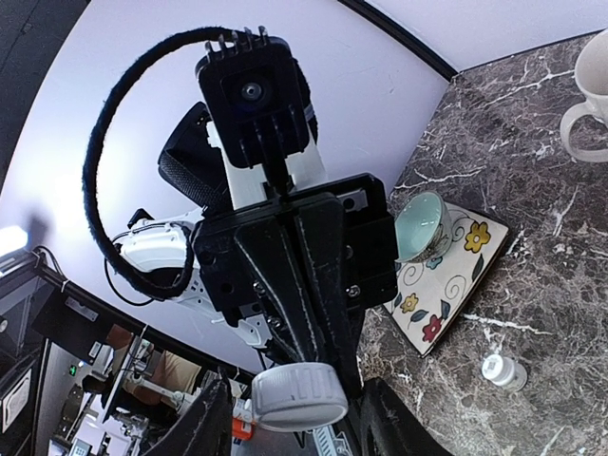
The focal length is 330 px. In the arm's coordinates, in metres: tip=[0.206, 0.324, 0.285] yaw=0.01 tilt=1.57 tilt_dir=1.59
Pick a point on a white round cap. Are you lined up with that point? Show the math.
White round cap: pixel (298, 396)
Going straight down, the gripper lands at: (296, 393)
Error right in the image ≈ 0.012 m
Error up in the image ≈ -0.010 m
Image right, in the arm's axes = (cos(yaw), sin(yaw)) = (cos(0.01), sin(0.01)) = (1.000, 0.010)
Image up, in the arm's axes = (-sin(yaw), cos(yaw)) = (-0.010, 1.000)
Move = error right × image right + error up × image up = 0.012 × (1.000, 0.010) + (-0.010) × (-0.010, 1.000) = (0.012, -0.010) m
New position = tip + move = (0.206, 0.324) + (0.012, -0.010) = (0.218, 0.314) m
Distance to move = √(0.012² + (-0.010)²) = 0.016 m
Lined up (within 0.02 m)? 0.016 < 0.02, so yes
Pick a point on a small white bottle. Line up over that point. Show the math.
Small white bottle: pixel (505, 372)
Going straight down, the gripper lands at: (296, 393)
Error right in the image ≈ -0.010 m (measured parallel to the ground, though from here the point appears right of the landing spot)
Error up in the image ≈ 0.095 m
Image right, in the arm's axes = (cos(yaw), sin(yaw)) = (cos(0.01), sin(0.01)) = (1.000, 0.010)
Image up, in the arm's axes = (-sin(yaw), cos(yaw)) = (-0.010, 1.000)
Move = error right × image right + error up × image up = -0.010 × (1.000, 0.010) + 0.095 × (-0.010, 1.000) = (-0.011, 0.095) m
New position = tip + move = (0.206, 0.324) + (-0.011, 0.095) = (0.195, 0.419) m
Distance to move = √((-0.011)² + 0.095²) = 0.096 m
Lined up before moving (within 0.02 m)? 0.096 ≥ 0.02, so no
